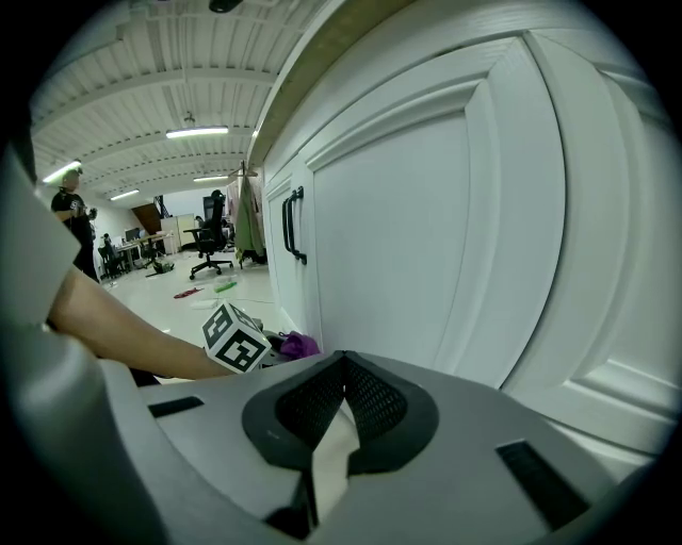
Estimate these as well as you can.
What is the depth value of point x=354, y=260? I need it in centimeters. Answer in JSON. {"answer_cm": 16.9}
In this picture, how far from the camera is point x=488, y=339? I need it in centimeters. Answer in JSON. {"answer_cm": 7.1}
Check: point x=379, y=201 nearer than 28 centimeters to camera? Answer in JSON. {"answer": true}
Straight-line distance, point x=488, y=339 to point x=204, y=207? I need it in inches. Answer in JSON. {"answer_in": 253.9}
